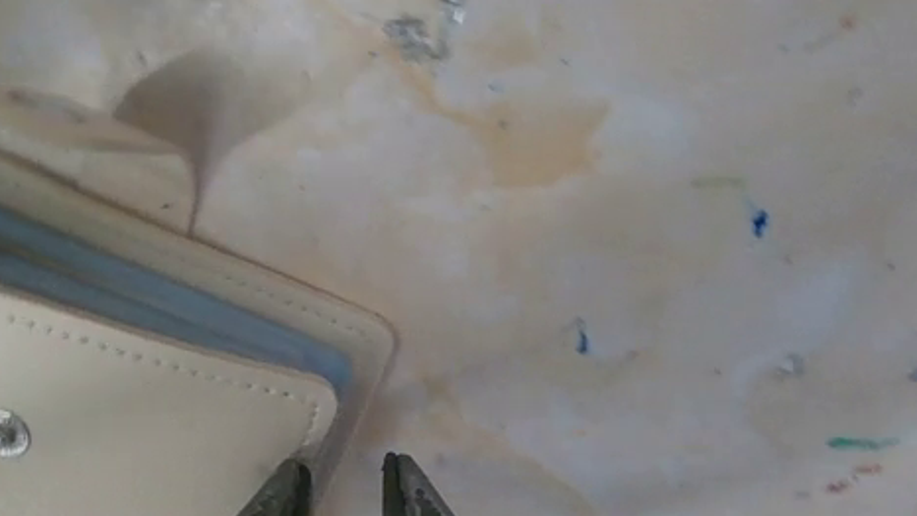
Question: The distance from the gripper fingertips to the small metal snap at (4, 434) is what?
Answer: 5.9 centimetres

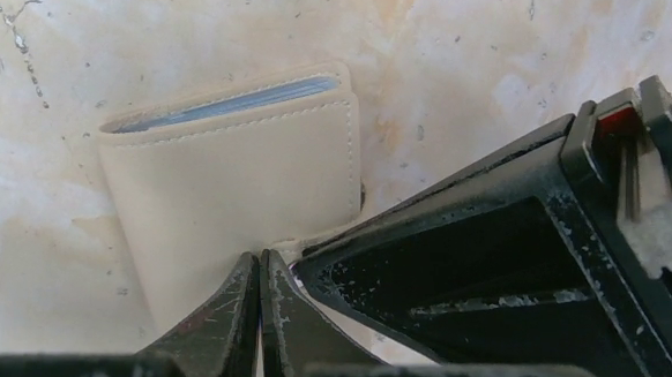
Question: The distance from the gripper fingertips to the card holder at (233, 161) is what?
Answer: 3.2 centimetres

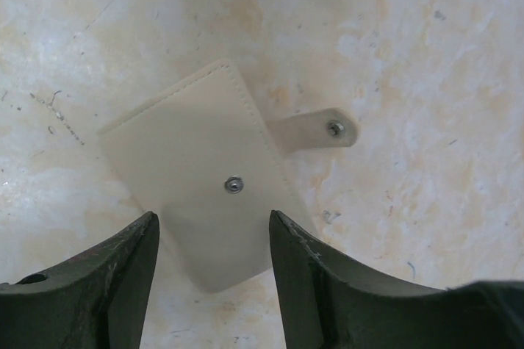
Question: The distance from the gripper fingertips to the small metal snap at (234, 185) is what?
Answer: 1.8 centimetres

